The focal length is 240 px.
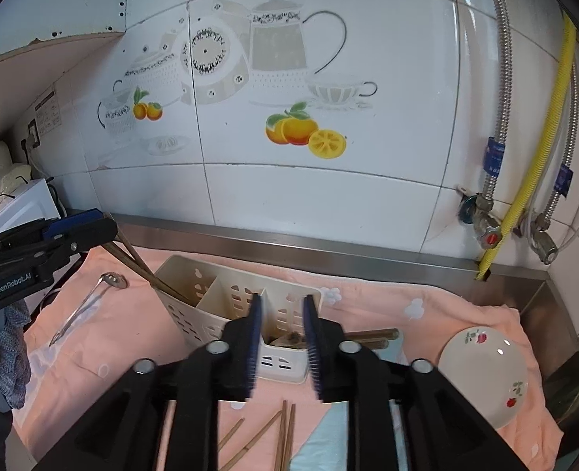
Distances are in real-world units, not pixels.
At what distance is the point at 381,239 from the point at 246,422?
0.31m

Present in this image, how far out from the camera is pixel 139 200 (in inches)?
15.87

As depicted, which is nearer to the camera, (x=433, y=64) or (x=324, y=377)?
(x=324, y=377)

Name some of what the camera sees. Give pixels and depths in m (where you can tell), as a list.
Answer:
- metal slotted spoon [115, 280]: 0.396 m
- white plate [482, 371]

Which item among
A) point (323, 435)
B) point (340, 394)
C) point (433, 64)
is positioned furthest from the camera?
point (323, 435)

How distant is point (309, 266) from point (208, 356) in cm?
29.6

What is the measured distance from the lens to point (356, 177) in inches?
11.51

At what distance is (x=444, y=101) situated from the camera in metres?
0.20

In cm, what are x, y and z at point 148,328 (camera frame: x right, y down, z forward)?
(-23.8, 15.7, 34.2)

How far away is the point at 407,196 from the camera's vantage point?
0.29 m

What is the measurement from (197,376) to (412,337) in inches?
14.71

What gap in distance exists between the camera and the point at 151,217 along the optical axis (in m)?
0.42

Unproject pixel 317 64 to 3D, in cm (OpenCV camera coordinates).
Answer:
(3.3, -19.0, 22.1)

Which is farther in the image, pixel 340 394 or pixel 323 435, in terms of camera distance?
pixel 323 435

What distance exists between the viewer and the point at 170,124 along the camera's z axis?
299 mm

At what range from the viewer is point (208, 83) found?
0.26 m

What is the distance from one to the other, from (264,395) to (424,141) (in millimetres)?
377

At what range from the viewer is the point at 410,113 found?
22.8cm
